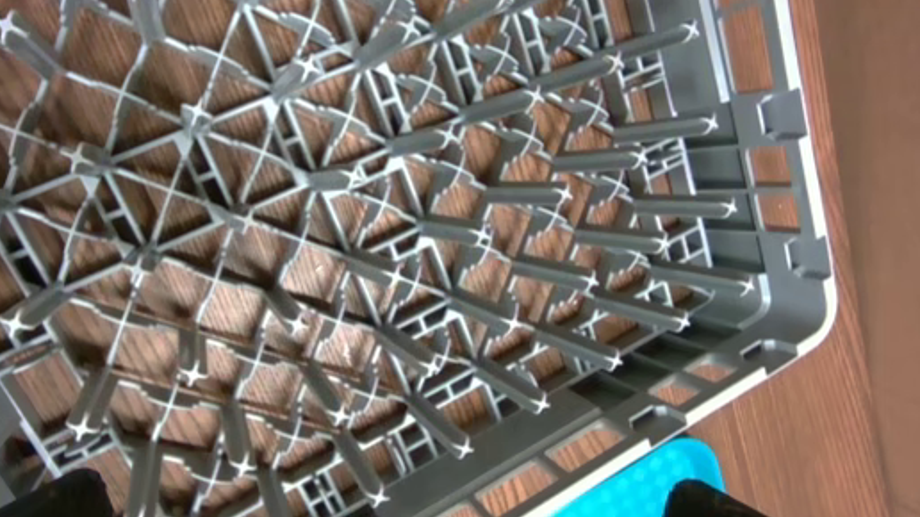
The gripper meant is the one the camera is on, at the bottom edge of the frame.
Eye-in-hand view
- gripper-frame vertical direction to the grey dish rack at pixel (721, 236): down
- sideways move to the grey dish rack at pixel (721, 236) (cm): right: 24
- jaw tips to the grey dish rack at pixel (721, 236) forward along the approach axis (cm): 33
